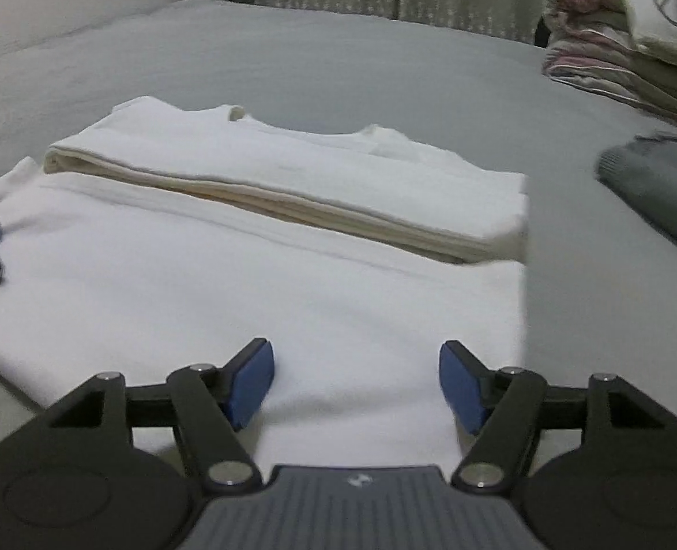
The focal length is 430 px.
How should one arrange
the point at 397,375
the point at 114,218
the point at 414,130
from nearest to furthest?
the point at 397,375
the point at 114,218
the point at 414,130

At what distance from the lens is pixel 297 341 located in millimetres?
174

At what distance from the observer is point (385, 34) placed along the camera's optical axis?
89.4cm

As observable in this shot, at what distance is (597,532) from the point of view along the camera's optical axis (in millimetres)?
41

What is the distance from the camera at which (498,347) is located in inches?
6.24

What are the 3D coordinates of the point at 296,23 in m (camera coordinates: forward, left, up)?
(0.943, 0.113, 0.625)

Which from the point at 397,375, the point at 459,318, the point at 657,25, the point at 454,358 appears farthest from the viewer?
the point at 657,25

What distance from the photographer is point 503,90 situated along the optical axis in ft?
1.819

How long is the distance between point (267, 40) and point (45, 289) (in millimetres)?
728

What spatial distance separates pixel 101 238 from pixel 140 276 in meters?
0.051

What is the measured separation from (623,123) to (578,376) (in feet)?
1.797

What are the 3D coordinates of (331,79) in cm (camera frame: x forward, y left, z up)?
(51.0, 1.1, 24.9)

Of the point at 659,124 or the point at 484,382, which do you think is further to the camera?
the point at 659,124

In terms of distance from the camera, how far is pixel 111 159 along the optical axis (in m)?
0.263

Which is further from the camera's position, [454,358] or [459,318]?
[459,318]

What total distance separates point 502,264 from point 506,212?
0.047m

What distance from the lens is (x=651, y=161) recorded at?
295 mm

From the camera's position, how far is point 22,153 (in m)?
0.319

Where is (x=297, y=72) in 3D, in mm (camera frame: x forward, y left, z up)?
(539, 59, 275)

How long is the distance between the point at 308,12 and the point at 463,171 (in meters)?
1.231

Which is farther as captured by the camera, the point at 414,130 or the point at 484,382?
the point at 414,130

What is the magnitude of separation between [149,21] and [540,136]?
1.183 meters

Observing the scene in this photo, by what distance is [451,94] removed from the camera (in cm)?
50.5
